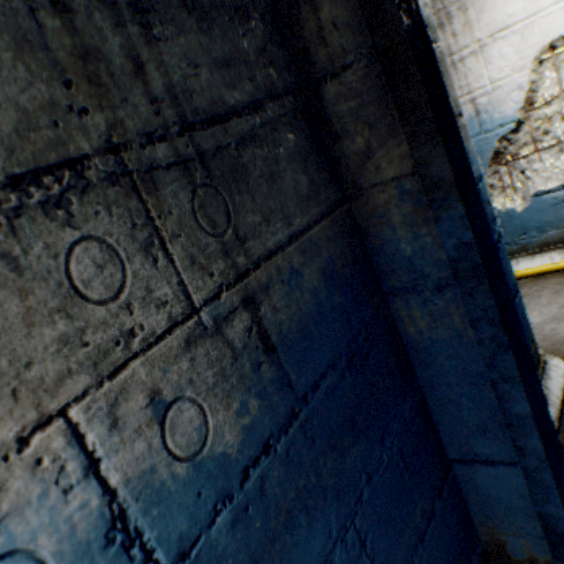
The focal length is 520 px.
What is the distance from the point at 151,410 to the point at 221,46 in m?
0.86

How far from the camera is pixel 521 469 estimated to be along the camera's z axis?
165cm

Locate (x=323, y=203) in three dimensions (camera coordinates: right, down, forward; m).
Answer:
(0.11, -0.21, 1.48)

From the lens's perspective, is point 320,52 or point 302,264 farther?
point 320,52

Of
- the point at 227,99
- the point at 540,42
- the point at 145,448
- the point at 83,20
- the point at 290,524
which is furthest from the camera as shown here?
the point at 540,42

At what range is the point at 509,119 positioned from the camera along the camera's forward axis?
14.4 feet

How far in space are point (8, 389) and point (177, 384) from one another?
31cm

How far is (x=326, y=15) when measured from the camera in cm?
142

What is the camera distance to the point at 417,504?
1557 millimetres

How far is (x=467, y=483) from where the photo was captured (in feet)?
5.93

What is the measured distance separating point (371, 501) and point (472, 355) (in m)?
0.55

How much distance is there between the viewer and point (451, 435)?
5.77ft

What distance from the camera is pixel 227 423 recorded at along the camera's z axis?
1006 millimetres

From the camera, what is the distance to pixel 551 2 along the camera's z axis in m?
3.98

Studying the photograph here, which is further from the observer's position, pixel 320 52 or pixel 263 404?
pixel 320 52

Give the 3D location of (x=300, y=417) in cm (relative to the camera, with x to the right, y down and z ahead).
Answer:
(4, 32, 120)

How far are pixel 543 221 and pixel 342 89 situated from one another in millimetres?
3675

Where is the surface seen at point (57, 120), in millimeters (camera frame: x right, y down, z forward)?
(-373, -263, 850)

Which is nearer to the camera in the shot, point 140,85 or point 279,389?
point 140,85

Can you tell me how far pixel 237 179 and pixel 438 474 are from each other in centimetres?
118

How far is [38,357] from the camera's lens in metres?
0.73

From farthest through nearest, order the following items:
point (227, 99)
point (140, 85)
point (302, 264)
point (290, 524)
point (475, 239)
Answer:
point (475, 239) → point (302, 264) → point (227, 99) → point (290, 524) → point (140, 85)

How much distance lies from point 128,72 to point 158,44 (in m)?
0.12
